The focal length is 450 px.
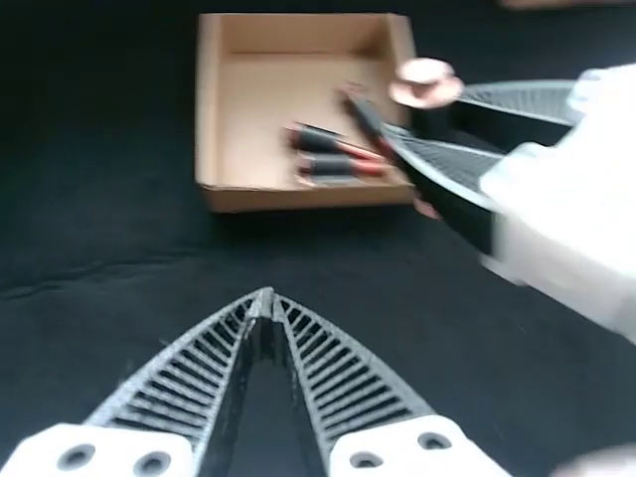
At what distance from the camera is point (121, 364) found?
0.26 metres

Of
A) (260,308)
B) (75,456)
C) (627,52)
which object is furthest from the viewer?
(627,52)

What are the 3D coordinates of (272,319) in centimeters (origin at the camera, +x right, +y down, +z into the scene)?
(-1.0, 2.3, 11.7)

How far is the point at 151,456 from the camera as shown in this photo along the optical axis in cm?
7.0

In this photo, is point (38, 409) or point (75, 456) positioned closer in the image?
point (75, 456)

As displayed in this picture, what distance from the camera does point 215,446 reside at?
81 mm

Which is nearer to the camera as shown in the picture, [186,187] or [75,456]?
[75,456]

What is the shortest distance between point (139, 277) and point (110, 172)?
7.7 centimetres

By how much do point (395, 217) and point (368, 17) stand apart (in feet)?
0.49

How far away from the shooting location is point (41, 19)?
338 millimetres

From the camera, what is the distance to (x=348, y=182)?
299 millimetres

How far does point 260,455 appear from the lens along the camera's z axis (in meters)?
0.26

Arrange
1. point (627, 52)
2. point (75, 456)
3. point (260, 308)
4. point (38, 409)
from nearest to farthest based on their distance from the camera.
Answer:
point (75, 456) → point (260, 308) → point (38, 409) → point (627, 52)

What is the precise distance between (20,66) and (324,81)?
8.64 inches

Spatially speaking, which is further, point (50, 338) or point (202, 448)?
point (50, 338)

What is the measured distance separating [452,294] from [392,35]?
18.6cm

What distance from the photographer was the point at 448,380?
288 millimetres

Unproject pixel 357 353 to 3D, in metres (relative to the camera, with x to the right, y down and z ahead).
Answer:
(0.010, 0.027, 0.098)

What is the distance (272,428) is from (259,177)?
6.35 inches

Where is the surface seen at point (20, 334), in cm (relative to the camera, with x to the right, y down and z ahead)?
(-16.3, 5.9, 25.6)

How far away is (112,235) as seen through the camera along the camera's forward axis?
285 mm

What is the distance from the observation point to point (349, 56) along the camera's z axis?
0.36m

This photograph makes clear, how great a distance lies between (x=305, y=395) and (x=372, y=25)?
1.033 feet
